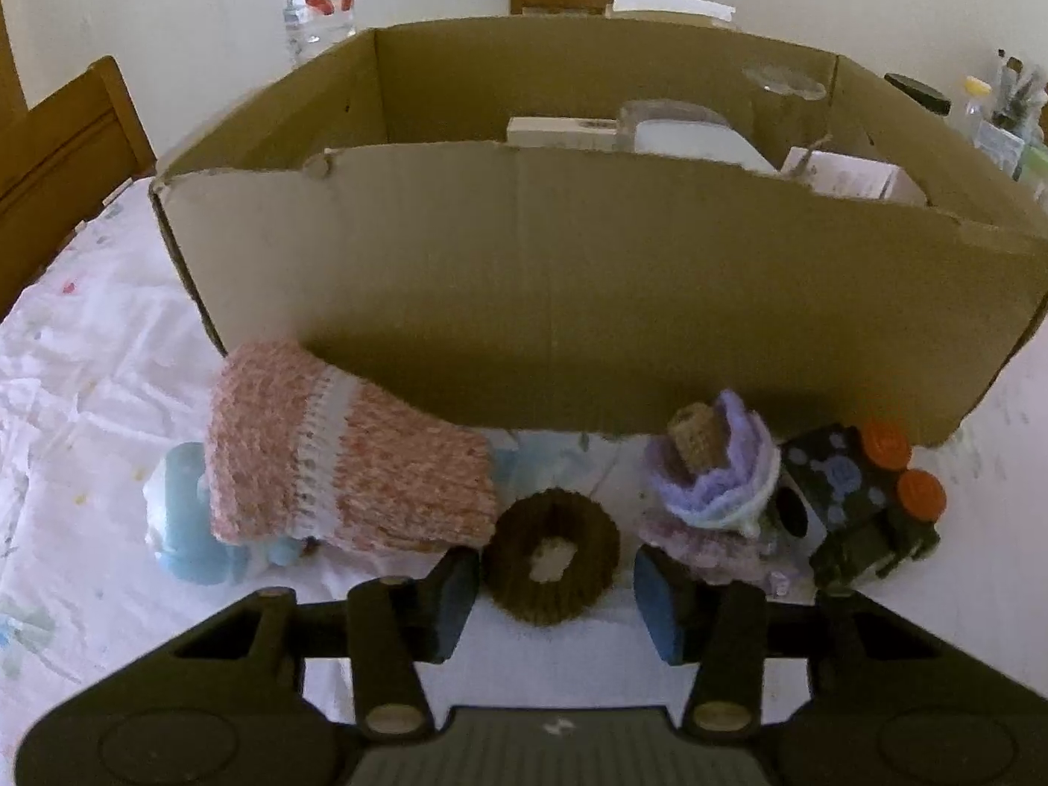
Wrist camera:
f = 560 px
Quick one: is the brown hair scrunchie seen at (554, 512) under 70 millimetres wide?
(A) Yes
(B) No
A
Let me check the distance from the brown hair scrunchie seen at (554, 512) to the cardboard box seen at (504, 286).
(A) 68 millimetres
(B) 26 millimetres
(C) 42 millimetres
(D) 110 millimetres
A
